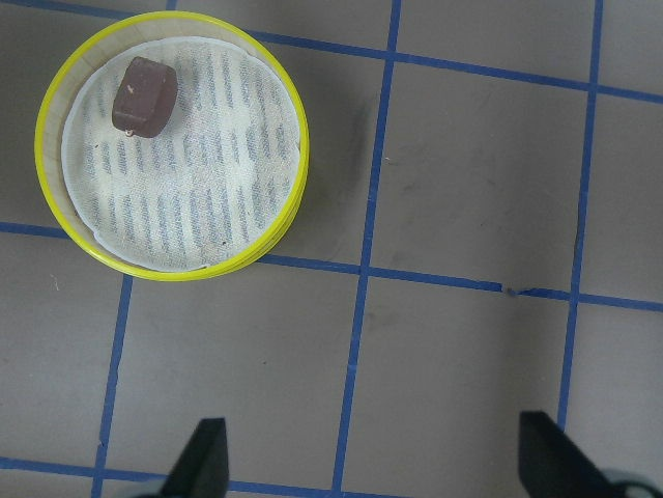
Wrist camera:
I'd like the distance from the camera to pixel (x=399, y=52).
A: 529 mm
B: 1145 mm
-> A
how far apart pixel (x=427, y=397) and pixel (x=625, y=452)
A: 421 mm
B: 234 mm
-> B
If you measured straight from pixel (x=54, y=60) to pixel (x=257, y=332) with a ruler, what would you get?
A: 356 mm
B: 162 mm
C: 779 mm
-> A
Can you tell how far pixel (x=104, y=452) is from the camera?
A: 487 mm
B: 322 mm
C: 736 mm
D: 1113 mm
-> A
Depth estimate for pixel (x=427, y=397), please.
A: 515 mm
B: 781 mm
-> A
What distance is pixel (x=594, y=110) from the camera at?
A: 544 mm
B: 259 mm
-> A
